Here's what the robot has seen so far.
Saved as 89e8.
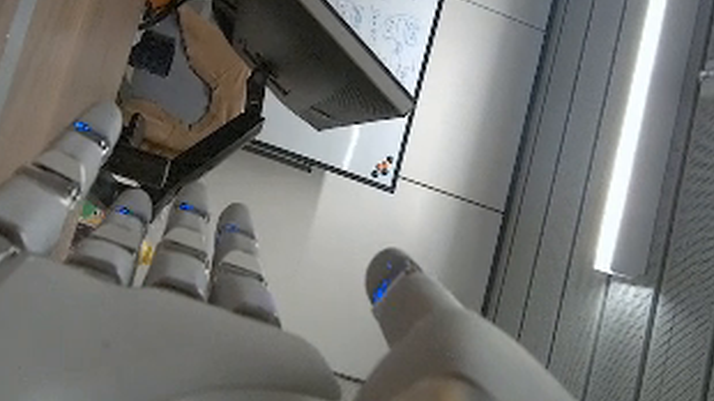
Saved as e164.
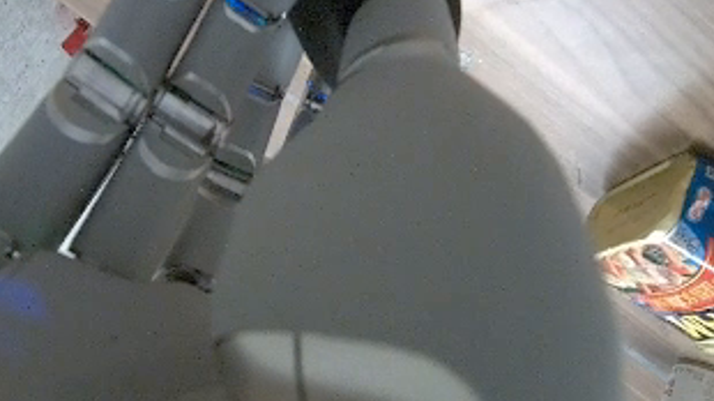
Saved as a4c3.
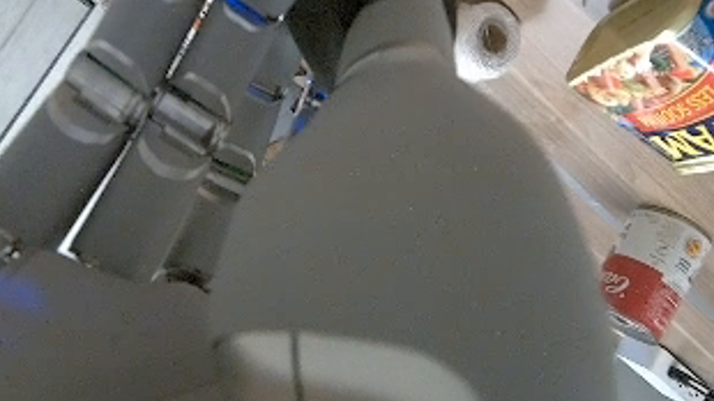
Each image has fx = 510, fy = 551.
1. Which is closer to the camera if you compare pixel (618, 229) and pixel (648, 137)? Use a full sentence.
When pixel (618, 229) and pixel (648, 137) are compared by distance to the camera, the closer is pixel (648, 137).
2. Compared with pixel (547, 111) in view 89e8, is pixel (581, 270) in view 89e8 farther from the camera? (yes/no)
No.
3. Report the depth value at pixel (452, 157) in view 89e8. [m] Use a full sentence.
The camera's distance to pixel (452, 157) in view 89e8 comes out to 2.51 m.
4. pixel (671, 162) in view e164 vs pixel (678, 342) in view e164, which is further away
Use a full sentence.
Comparing pixel (678, 342) in view e164 and pixel (671, 162) in view e164, the more distant object is pixel (678, 342) in view e164.
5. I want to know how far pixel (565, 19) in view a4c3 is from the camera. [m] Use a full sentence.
Looking through the camera, pixel (565, 19) in view a4c3 is about 0.36 m away.
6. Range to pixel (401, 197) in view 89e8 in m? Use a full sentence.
From the lens, pixel (401, 197) in view 89e8 is about 2.45 m away.
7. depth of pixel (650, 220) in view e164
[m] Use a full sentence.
Pixel (650, 220) in view e164 appears at a camera distance of 0.28 m.
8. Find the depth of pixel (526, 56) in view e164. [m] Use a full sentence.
The image puts pixel (526, 56) in view e164 at a depth of 0.28 m.
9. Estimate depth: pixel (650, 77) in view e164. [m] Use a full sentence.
Relative to the camera, pixel (650, 77) in view e164 sits at a depth of 0.25 m.
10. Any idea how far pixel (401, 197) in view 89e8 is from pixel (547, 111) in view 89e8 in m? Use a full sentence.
The direct distance between pixel (401, 197) in view 89e8 and pixel (547, 111) in view 89e8 works out to 0.75 m.
